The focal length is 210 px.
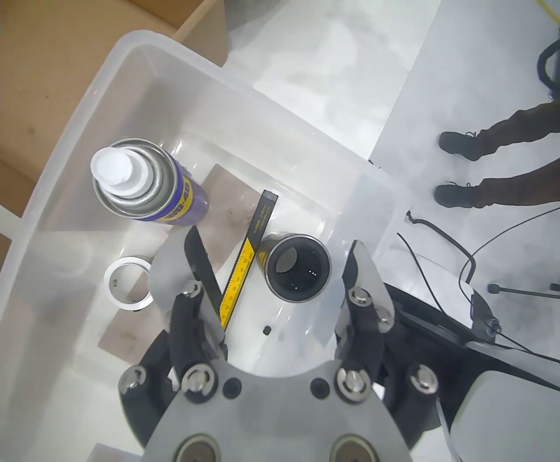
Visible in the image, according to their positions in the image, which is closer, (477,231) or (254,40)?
(254,40)

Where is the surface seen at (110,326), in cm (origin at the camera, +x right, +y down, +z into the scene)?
(-16.3, 8.5, 19.8)

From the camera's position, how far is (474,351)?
1.687 ft

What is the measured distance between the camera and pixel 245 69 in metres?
0.21

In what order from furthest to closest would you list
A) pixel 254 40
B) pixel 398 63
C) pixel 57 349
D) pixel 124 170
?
pixel 398 63, pixel 254 40, pixel 57 349, pixel 124 170

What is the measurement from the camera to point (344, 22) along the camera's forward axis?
221 mm

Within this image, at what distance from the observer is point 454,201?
0.98 metres

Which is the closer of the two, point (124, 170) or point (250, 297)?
point (124, 170)

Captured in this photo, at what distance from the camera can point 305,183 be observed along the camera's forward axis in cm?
22.3

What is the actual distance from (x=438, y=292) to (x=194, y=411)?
83.7 centimetres

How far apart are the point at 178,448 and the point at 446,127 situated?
1.52 m

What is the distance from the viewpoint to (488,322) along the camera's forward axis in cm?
69.6

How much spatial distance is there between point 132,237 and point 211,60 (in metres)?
0.18

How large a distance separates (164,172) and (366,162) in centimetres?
11.9

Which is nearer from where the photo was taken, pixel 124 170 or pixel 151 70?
pixel 124 170

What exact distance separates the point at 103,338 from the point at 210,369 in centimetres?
21.2

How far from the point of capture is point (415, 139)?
1027 millimetres

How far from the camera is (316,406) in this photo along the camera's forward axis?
2.16 inches

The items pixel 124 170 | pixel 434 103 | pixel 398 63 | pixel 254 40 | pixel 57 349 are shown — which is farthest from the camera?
pixel 434 103

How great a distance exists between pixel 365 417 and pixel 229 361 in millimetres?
199

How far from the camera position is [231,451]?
0.05 metres

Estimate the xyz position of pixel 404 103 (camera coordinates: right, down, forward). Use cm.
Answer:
(64.6, -68.8, 101.0)

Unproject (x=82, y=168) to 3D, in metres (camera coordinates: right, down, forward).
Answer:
(-0.111, -0.041, 0.113)
